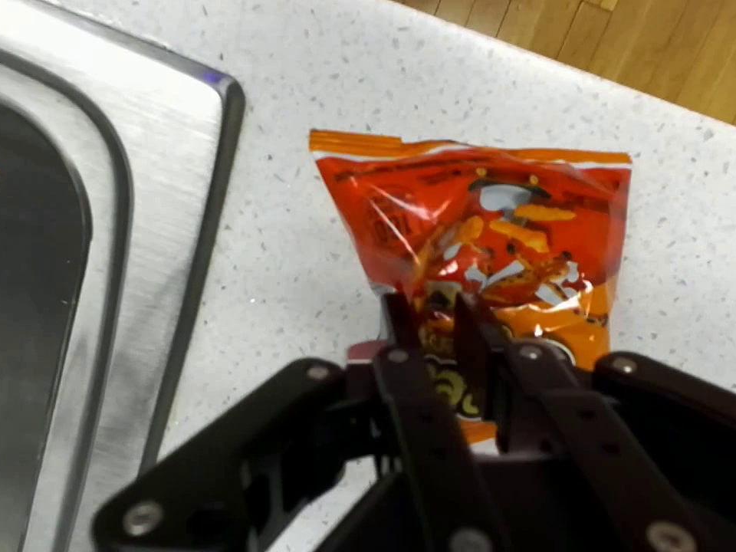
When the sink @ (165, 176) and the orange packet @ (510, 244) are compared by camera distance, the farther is the sink.
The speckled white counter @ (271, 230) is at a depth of 22.2 cm.
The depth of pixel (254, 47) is 20.2 cm.
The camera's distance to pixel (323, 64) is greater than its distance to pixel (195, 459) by 11.1 cm.
